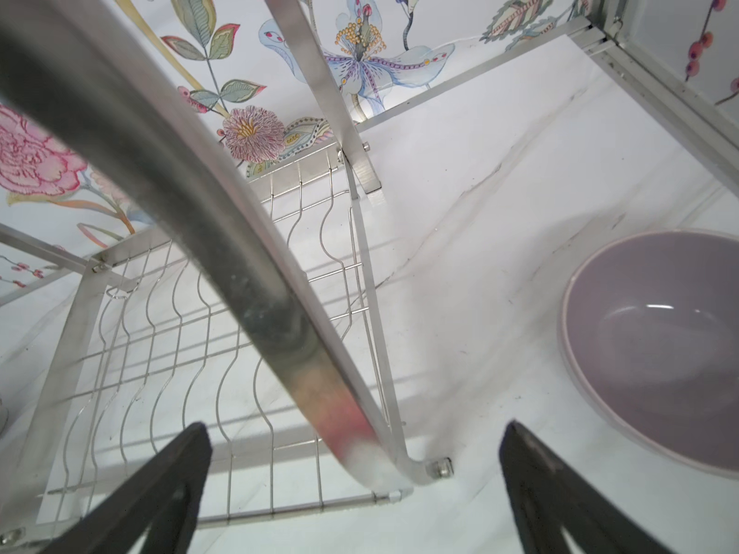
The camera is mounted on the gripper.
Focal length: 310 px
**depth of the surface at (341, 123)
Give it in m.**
0.275 m

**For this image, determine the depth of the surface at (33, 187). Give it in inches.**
17.2 in

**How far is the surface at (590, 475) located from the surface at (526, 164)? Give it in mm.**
240 mm

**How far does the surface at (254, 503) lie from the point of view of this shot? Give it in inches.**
10.4 in

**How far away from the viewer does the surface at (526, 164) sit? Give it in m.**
0.304 m

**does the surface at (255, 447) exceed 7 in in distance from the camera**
yes

